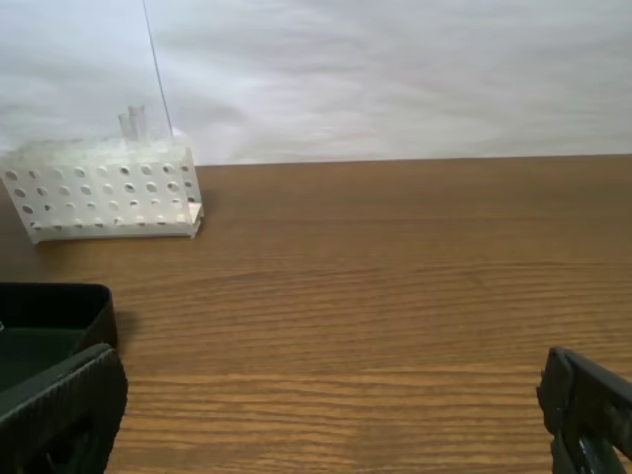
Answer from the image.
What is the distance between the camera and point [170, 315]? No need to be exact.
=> ~36 cm
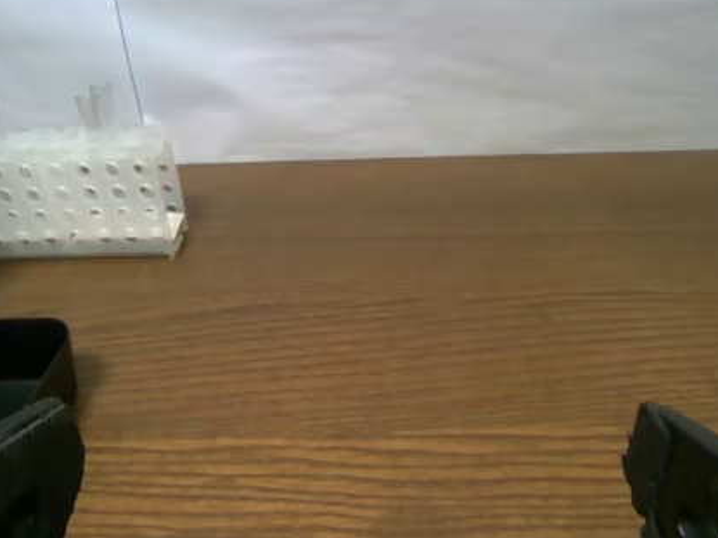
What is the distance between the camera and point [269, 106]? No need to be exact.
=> ~59 cm
